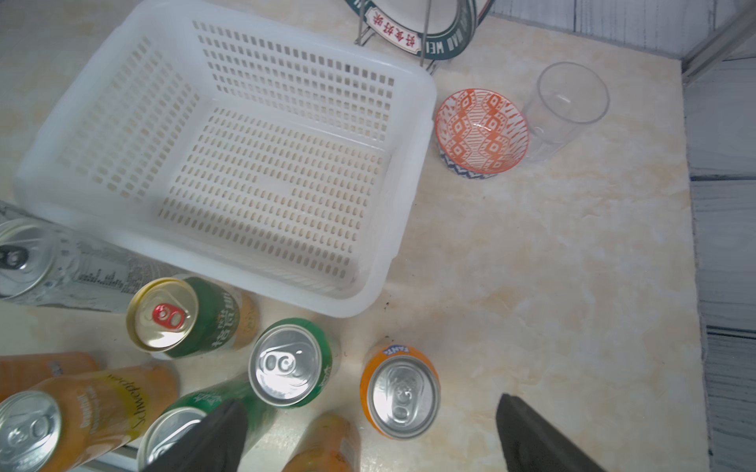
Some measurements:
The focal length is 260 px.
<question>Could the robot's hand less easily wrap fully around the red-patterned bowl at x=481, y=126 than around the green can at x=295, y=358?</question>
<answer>yes</answer>
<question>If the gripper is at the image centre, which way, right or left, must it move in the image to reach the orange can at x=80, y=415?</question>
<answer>left</answer>
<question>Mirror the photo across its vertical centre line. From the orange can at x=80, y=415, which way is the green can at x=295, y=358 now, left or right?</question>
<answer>left</answer>
